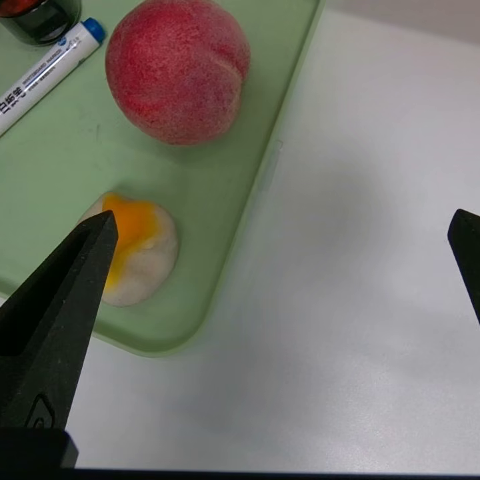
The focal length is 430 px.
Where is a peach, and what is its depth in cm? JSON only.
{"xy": [177, 61], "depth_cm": 18.8}
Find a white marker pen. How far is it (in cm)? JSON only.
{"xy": [82, 39], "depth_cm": 25.8}
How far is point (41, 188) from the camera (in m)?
0.27
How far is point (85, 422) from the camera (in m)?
0.25
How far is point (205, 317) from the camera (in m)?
0.24
